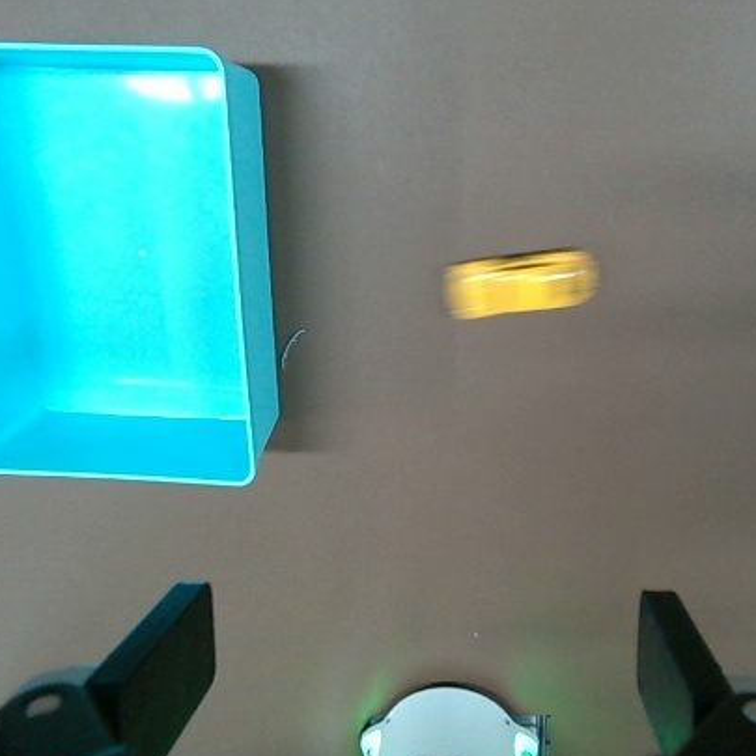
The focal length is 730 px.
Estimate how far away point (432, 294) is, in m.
0.621
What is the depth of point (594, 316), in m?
0.623
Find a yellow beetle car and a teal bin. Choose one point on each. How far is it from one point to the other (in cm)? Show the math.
Yellow beetle car: at (555, 279), depth ≈ 61.2 cm
Teal bin: at (79, 182), depth ≈ 60.0 cm
Gap in the image plane ≈ 40.6 cm
Depth gap = 61.2 - 60.0 = 1.2 cm
Distance = sqrt(gap in the image plane^2 + depth gap^2) = sqrt(40.6^2 + 1.2^2) = 40.6 cm
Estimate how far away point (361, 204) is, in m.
0.597
